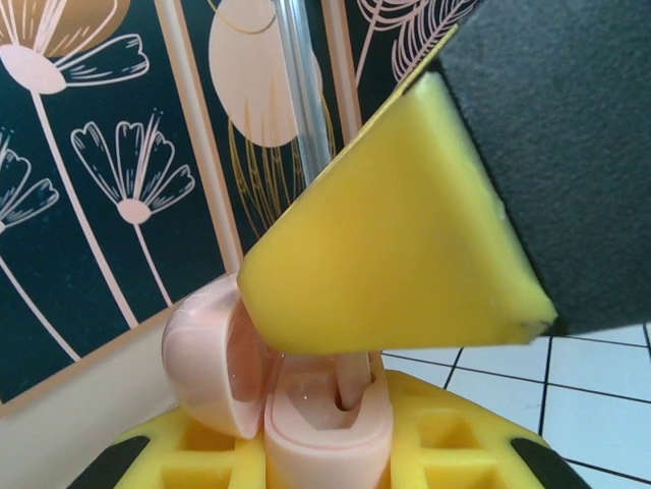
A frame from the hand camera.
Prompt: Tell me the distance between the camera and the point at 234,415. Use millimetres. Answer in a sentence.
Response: The point at 234,415 lies at roughly 68 millimeters from the camera.

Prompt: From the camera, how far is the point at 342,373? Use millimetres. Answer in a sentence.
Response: The point at 342,373 has a depth from the camera of 74 millimeters.

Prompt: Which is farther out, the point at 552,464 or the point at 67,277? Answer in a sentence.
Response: Of the point at 552,464 and the point at 67,277, the one with the larger depth is the point at 67,277.

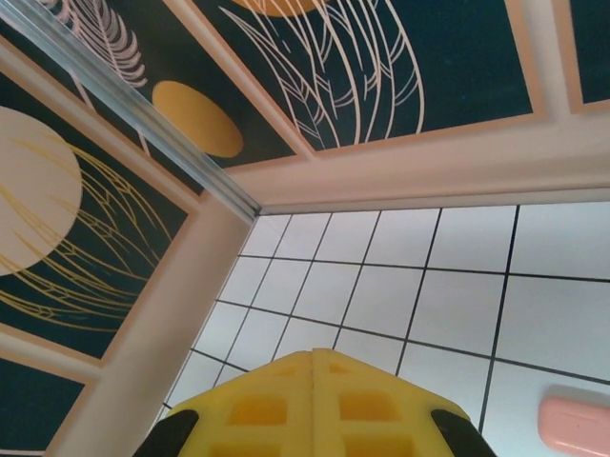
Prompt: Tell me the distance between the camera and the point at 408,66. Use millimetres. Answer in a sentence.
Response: The point at 408,66 lies at roughly 407 millimeters from the camera.

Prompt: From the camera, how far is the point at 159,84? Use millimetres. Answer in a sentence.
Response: The point at 159,84 has a depth from the camera of 610 millimeters.

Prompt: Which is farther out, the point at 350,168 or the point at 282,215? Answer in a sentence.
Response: Of the point at 350,168 and the point at 282,215, the one with the larger depth is the point at 282,215.

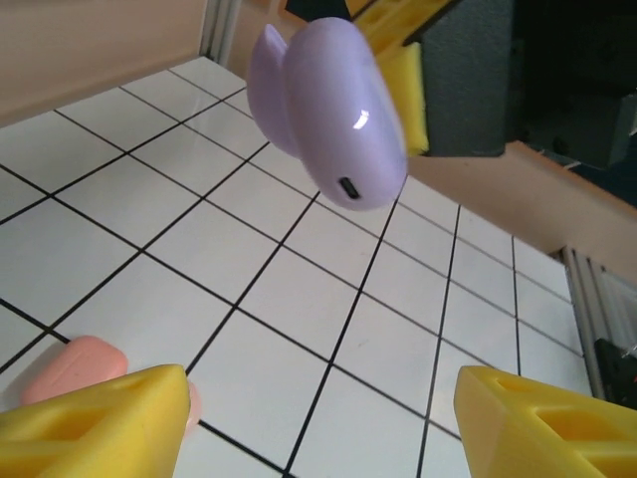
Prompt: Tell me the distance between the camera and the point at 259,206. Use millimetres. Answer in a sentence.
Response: The point at 259,206 lies at roughly 458 millimeters from the camera.

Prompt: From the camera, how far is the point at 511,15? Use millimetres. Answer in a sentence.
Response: The point at 511,15 has a depth from the camera of 111 millimeters.

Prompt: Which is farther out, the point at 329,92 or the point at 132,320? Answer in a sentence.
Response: Of the point at 329,92 and the point at 132,320, the one with the larger depth is the point at 132,320.

